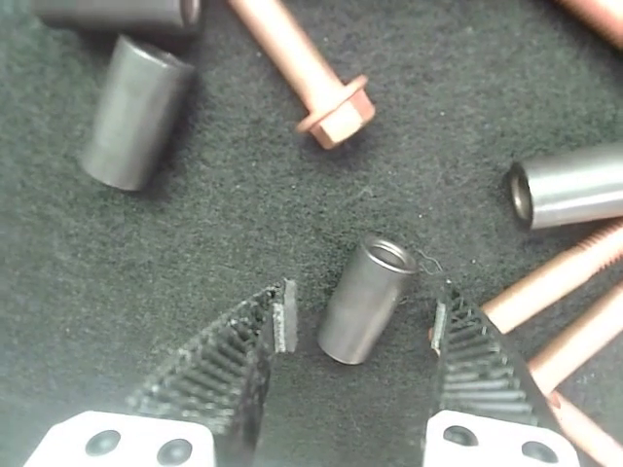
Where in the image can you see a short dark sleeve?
(365, 297)

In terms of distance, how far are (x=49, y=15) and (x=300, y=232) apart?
0.295ft

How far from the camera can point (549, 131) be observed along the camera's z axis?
0.390ft

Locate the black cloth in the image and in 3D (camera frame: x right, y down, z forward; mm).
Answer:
(225,234), at (-27, 3, 146)

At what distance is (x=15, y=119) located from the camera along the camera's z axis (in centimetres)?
13.9

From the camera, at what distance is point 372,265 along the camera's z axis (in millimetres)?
126

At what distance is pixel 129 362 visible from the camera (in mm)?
174

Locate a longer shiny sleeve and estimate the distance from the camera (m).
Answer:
[574, 186], 0.110 m

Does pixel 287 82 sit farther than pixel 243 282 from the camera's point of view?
No

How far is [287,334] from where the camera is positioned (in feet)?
0.41

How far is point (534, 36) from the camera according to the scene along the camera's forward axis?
0.11 m

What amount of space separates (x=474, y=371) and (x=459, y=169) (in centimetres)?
5.9

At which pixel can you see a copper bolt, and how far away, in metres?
(307,68), 0.112 metres

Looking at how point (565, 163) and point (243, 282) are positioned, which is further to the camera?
point (243, 282)

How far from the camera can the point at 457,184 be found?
0.421 ft

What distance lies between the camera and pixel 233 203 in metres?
0.14

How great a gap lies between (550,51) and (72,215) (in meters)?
0.15

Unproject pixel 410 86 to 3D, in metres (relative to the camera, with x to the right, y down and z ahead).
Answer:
(0.028, -0.038, 0.119)

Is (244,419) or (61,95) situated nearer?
(244,419)

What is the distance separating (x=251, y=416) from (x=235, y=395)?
0.01 m

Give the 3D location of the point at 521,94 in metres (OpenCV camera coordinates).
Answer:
(0.056, -0.035, 0.117)

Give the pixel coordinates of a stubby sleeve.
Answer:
(137, 109)
